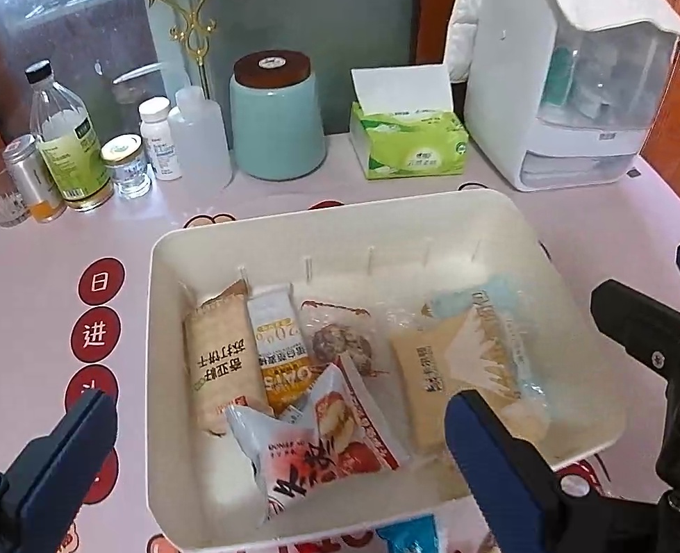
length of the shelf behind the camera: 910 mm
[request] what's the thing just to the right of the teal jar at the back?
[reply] a green pack of tissues
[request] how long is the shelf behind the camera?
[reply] 910 mm
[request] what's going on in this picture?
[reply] a gripper is reaching over a cream plastic bin of packaged snacks on a pink table, with bottles, a jar and a tissue pack along the back.
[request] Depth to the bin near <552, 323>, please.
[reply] 0.318 meters
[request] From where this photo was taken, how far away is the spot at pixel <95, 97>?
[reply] 0.450 meters
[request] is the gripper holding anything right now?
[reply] no, nothing between its jaws
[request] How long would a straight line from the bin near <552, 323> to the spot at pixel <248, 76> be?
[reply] 0.381 meters
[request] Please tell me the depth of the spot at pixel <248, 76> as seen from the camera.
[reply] 0.415 meters
